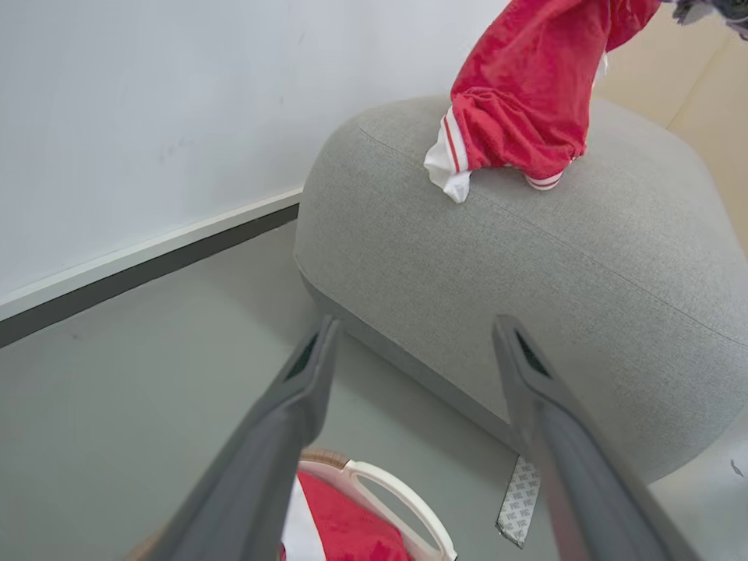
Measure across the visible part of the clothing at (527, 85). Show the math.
Real size ~ 14.2 cm
Edge pixels: (469, 56), (588, 117)
Apparent size = sqrt((588 - 469)**2 + (117 - 56)**2) = 134 px
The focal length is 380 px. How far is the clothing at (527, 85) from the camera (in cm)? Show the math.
Depth = focal length * real size / apparent size = 380 * 14.2 / 134 = 40.3 cm
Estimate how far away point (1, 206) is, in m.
0.36
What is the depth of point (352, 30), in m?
0.65
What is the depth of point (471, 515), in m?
0.47
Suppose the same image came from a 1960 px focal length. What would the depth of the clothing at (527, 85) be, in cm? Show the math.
Depth = focal length * real size / apparent size = 1960 * 14.2 / 134 = 207.7 cm
